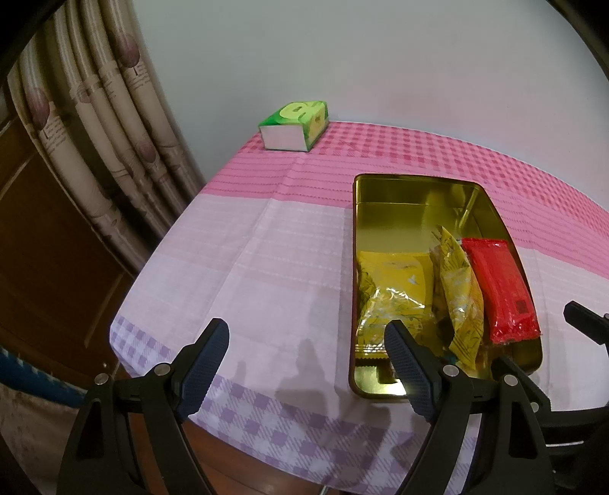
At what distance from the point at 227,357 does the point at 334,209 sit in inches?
8.68

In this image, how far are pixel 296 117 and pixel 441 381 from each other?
0.437 meters

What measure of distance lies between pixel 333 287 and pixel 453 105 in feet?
1.521

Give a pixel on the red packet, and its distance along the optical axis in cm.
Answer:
[499, 289], 14.5 cm

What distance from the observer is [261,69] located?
0.417m

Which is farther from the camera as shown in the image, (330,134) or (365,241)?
(330,134)

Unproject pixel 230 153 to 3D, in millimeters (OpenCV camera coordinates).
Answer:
(-239, -337, 675)

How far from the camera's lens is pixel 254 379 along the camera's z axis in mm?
189

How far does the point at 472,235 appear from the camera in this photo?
0.800 feet

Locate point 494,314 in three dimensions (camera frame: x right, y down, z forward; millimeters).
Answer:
(149, 44, 135)

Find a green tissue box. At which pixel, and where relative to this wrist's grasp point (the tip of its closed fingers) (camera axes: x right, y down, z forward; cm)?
[295,124], offset (-1.6, -27.0, 23.3)

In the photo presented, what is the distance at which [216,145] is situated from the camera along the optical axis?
0.662 m

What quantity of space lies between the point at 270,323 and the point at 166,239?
0.227 meters

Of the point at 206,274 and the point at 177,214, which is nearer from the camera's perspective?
the point at 206,274

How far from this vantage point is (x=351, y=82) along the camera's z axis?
1.288 feet

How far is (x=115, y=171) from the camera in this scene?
18.66 inches

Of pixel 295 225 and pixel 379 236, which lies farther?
pixel 295 225

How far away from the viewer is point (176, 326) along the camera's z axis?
230mm

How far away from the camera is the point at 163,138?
0.599 m

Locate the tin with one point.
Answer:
[358, 229]
